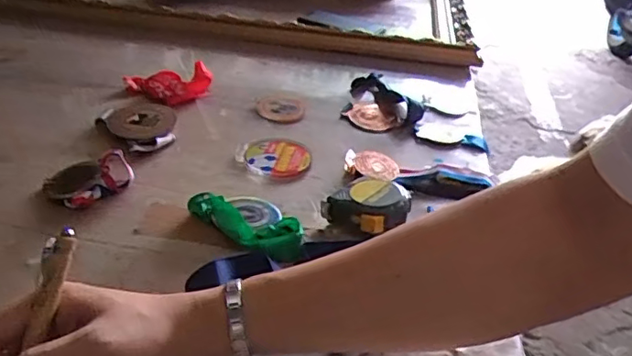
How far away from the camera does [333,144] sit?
651 millimetres

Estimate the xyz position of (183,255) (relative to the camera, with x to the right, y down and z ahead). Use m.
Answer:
(-0.108, 0.063, 0.467)

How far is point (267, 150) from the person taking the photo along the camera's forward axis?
0.613 metres

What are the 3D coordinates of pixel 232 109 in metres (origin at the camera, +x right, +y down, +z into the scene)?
(-0.104, -0.085, 0.709)

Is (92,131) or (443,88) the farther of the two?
(443,88)

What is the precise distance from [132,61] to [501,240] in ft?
2.233

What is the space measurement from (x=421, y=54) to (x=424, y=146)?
26.0cm

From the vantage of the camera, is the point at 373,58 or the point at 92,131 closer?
the point at 92,131

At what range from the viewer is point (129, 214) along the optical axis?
0.510 m

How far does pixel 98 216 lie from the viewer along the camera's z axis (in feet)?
1.644

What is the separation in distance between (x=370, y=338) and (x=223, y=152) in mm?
338

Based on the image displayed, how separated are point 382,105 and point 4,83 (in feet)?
1.639

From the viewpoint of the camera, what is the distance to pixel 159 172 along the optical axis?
57.3cm

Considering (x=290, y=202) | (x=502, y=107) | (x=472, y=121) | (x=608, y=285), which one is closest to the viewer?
(x=608, y=285)

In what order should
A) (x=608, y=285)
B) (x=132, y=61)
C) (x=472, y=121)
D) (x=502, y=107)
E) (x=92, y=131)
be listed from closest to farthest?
(x=608, y=285)
(x=92, y=131)
(x=472, y=121)
(x=132, y=61)
(x=502, y=107)

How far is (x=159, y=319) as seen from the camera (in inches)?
12.73

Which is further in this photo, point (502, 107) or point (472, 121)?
point (502, 107)

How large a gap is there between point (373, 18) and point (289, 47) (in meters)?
0.309

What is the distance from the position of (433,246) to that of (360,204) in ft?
0.542

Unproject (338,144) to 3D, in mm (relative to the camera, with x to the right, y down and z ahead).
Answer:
(26, -38, 651)

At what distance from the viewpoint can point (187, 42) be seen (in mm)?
973

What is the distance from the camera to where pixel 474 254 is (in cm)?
32.4

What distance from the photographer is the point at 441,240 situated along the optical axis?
1.080ft
